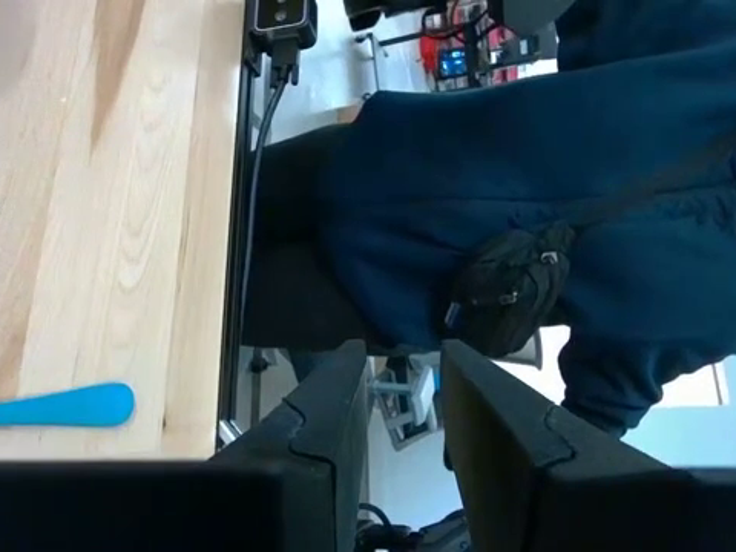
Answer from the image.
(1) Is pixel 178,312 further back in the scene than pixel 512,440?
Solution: yes
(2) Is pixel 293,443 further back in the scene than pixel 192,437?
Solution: no
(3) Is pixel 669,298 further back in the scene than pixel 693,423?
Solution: no
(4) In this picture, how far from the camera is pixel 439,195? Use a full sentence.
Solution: The estimated depth of pixel 439,195 from the camera is 17.3 inches.
